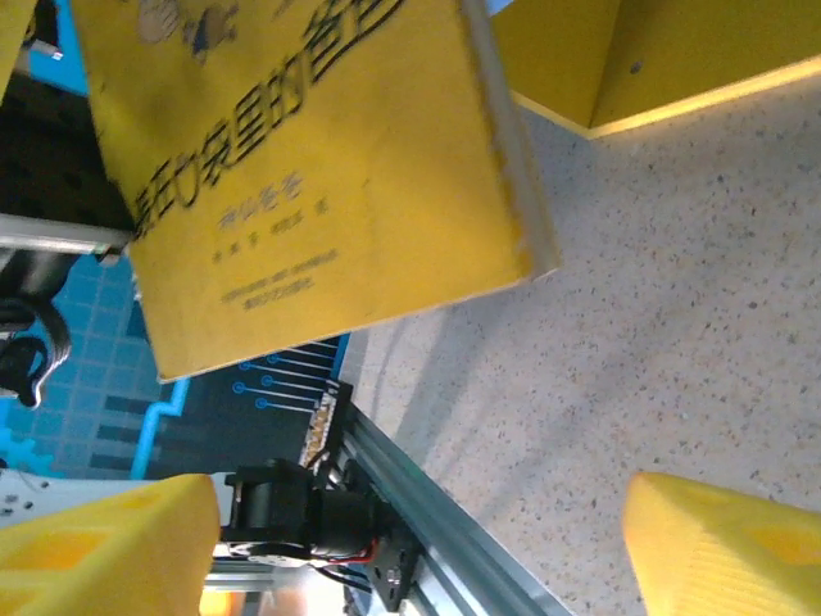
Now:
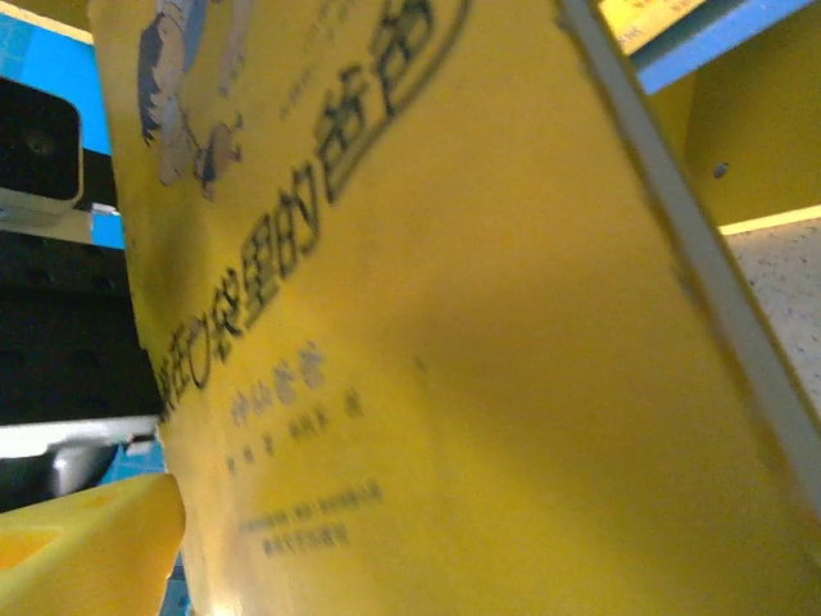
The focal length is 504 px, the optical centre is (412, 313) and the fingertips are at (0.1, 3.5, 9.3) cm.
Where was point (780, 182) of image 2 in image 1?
[680, 75]
